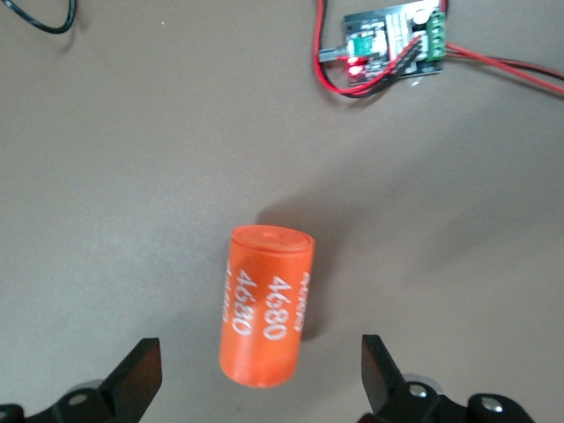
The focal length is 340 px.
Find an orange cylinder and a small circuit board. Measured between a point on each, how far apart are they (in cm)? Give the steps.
Orange cylinder: pixel (269, 264), depth ≈ 17.3 cm
Small circuit board: pixel (376, 34), depth ≈ 17.8 cm
Offset across the image ≈ 13.2 cm
Depth offset = 17.8 - 17.3 = 0.5 cm
Distance = sqrt(offset across the image^2 + depth offset^2) = sqrt(13.2^2 + 0.5^2) = 13.2 cm
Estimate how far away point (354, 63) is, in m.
0.181
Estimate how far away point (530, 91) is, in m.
0.182
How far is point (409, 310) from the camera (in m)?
0.211
